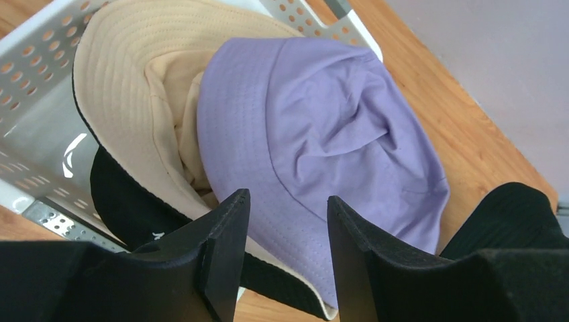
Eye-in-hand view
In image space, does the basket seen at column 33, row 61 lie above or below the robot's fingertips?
above
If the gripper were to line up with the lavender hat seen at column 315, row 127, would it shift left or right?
right
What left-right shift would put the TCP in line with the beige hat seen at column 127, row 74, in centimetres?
left: 12.0 centimetres
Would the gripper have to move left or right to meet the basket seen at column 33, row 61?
left
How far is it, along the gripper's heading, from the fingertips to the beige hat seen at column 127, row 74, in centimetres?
10.2 centimetres
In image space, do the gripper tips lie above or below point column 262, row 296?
above
